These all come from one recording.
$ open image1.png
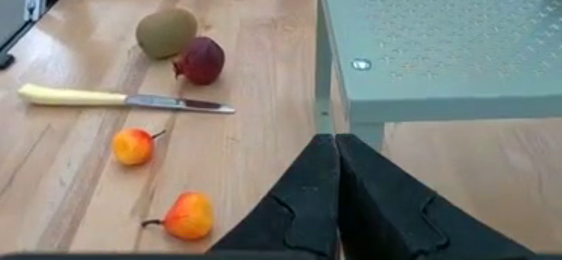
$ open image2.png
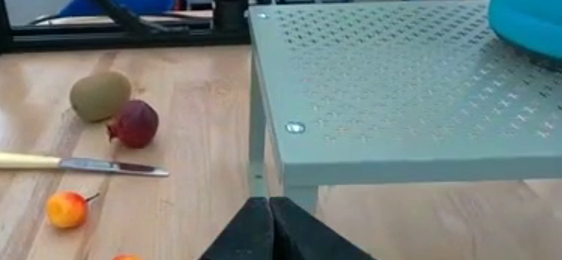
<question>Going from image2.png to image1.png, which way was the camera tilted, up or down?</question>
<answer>down</answer>
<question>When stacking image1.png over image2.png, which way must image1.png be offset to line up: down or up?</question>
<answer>down</answer>
